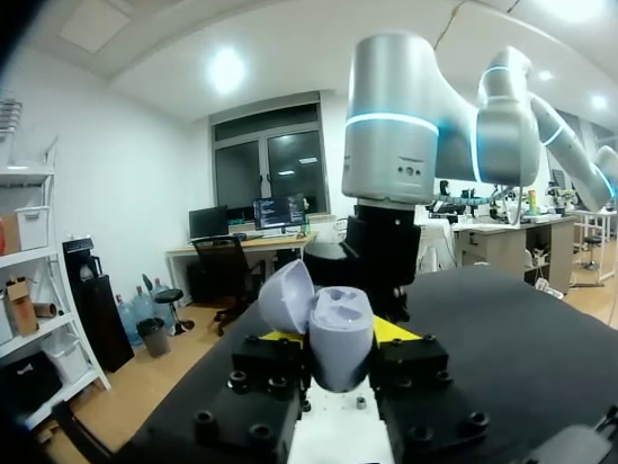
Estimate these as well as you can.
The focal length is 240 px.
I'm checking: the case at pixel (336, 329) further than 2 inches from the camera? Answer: Yes.
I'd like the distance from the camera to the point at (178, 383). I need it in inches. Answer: 10.2 inches.
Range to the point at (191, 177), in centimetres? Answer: 284.8 centimetres.
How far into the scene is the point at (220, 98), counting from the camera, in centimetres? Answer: 242.2 centimetres.
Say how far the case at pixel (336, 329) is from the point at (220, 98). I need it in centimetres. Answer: 307.6 centimetres.
